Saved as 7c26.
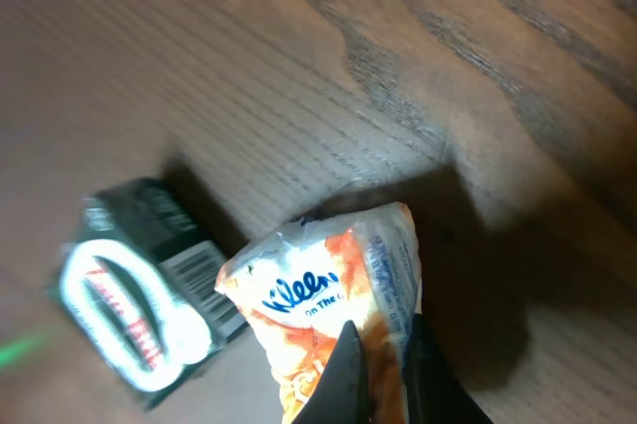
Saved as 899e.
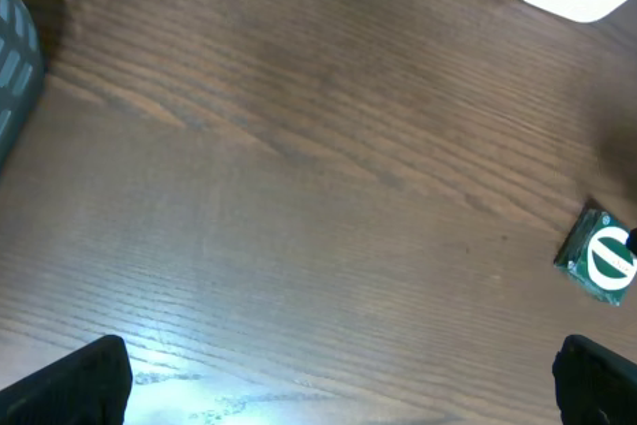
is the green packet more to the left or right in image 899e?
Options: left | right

right

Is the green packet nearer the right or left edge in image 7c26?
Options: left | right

left

